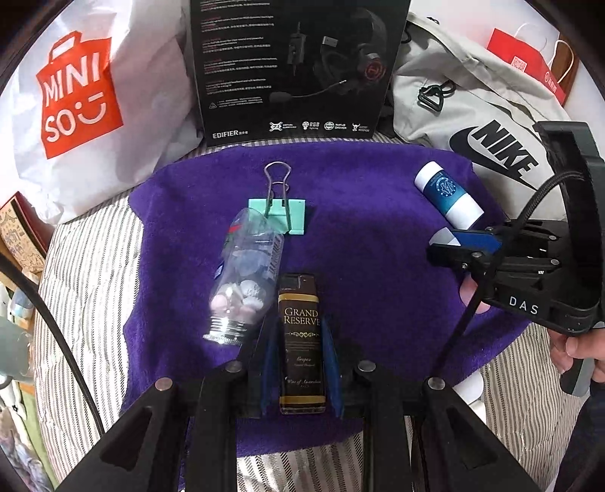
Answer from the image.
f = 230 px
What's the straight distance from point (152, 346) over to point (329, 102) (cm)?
27.4 centimetres
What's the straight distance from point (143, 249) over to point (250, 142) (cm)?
17.8 centimetres
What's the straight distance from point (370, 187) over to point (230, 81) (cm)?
17.7 centimetres
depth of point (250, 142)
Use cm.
24.0 centimetres
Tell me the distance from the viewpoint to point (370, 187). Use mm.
210 millimetres
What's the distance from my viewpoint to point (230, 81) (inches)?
6.6 inches
